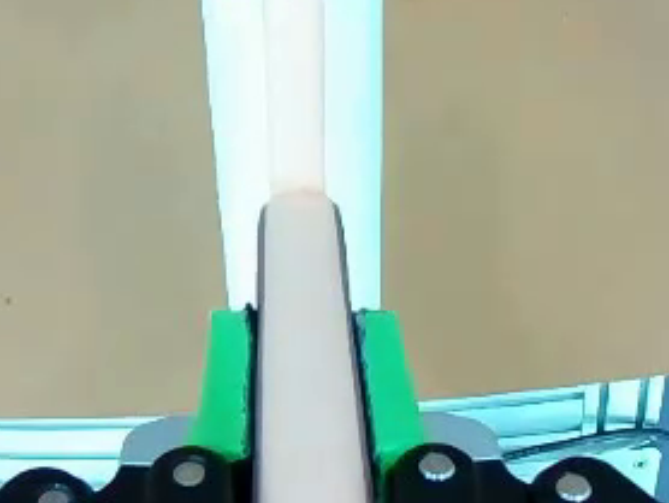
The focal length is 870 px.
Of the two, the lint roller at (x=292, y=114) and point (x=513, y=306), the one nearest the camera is the lint roller at (x=292, y=114).
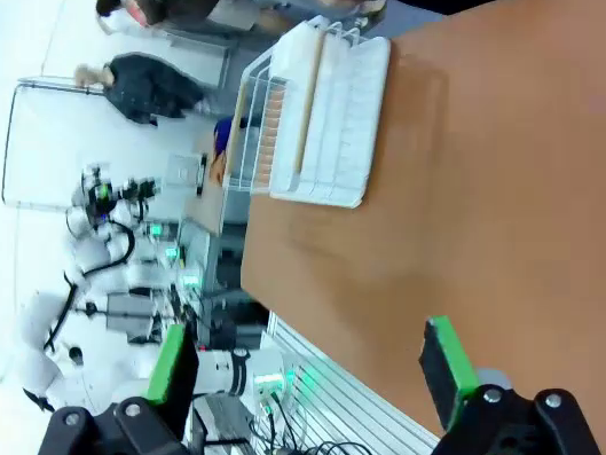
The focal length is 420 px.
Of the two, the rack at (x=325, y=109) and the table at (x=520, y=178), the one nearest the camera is the table.
